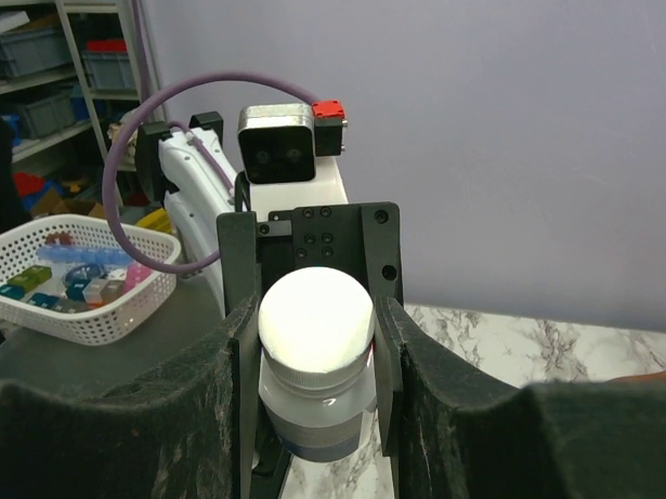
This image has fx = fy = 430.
**Question:** Depth reading at pixel 507,294?
**Answer:** 735 mm.

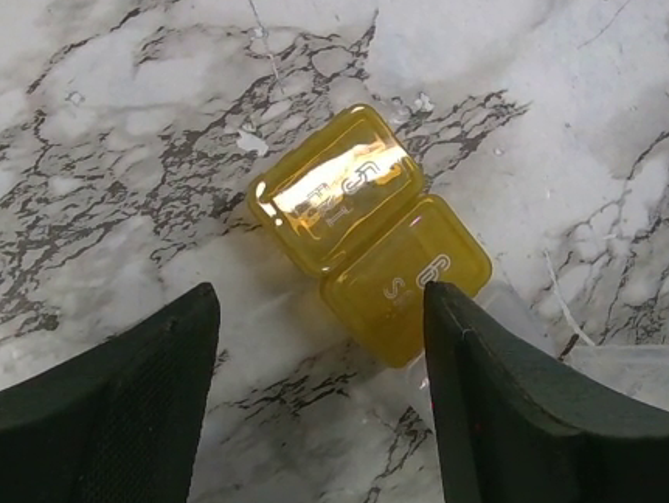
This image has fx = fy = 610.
**Question:** Depth reading at pixel 489,207?
**Answer:** 188 mm.

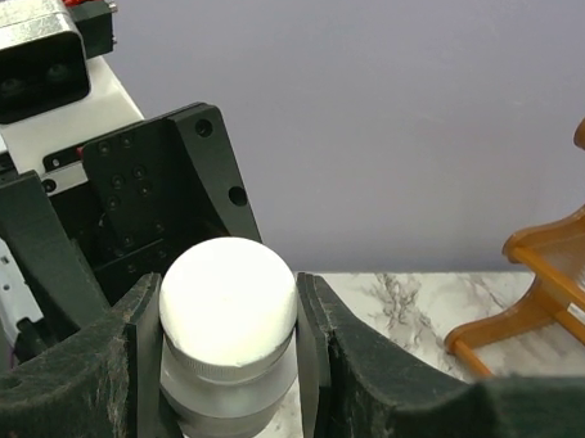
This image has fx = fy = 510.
**Question:** Depth reading at pixel 298,121?
**Answer:** 673 mm.

